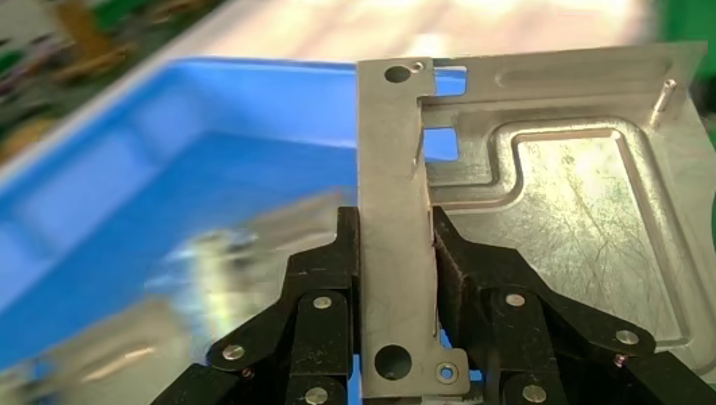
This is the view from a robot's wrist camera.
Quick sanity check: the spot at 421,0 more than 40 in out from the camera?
No

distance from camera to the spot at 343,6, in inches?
The depth is 28.0 in.

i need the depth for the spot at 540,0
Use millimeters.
I'd estimate 614 mm.

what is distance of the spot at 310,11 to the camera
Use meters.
Approximately 0.723 m.

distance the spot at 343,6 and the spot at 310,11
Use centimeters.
Approximately 4.2 cm.

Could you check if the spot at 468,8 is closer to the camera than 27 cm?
No

